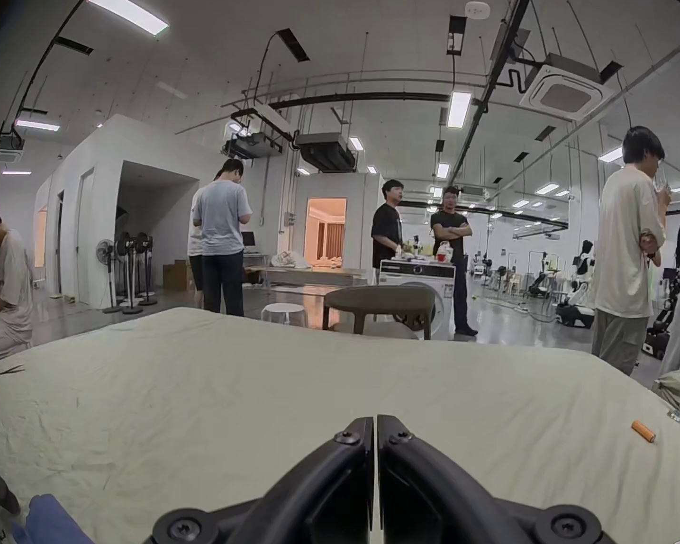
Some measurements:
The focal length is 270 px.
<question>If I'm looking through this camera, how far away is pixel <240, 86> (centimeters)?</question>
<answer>594.9cm</answer>
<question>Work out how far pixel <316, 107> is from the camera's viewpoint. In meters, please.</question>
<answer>6.938m</answer>
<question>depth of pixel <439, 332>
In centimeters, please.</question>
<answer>201.3cm</answer>
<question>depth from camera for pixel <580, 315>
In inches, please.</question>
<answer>128.2in</answer>
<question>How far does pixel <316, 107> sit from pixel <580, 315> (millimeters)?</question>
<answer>8112mm</answer>
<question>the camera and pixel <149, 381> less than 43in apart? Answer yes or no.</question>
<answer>Yes</answer>
